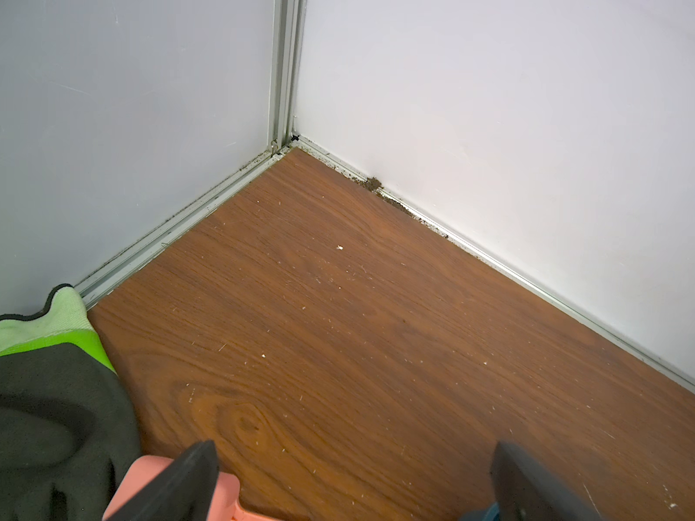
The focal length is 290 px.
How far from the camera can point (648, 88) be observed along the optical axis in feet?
1.059

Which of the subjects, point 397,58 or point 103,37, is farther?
point 397,58

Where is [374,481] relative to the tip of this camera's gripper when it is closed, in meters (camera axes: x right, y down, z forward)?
(0.025, 0.137, 0.168)

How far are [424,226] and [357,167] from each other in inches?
6.51

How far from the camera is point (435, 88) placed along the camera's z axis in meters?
0.419

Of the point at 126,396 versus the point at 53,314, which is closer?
the point at 126,396

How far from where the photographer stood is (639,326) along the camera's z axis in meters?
0.464

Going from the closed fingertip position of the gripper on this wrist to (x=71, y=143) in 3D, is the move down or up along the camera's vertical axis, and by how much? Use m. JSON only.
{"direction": "up", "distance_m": 0.155}

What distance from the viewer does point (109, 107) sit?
289 millimetres

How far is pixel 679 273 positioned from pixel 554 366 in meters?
0.215

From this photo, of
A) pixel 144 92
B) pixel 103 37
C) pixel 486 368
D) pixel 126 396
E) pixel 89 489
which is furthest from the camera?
pixel 486 368

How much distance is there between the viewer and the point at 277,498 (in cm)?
23.4

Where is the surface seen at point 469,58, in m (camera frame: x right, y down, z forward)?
(0.154, -0.238, 0.382)

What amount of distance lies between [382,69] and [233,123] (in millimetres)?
231

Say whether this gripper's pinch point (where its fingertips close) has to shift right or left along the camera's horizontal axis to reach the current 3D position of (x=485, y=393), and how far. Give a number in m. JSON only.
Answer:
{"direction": "right", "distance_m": 0.165}

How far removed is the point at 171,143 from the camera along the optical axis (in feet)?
1.208

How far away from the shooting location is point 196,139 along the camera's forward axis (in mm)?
399

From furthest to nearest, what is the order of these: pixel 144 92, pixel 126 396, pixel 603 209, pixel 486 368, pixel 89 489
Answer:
1. pixel 603 209
2. pixel 486 368
3. pixel 144 92
4. pixel 126 396
5. pixel 89 489

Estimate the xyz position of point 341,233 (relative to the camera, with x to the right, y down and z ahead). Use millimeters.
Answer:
(-9, -35, 424)

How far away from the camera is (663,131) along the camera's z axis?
13.17 inches

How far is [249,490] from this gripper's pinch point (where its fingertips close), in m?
0.203

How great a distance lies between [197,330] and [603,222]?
539 mm

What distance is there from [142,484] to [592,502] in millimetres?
435

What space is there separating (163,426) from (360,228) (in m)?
0.317

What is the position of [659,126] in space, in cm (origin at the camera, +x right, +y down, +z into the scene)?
(35.0, -14.1, 33.4)

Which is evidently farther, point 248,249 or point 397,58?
point 397,58

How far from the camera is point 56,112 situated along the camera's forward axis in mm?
254
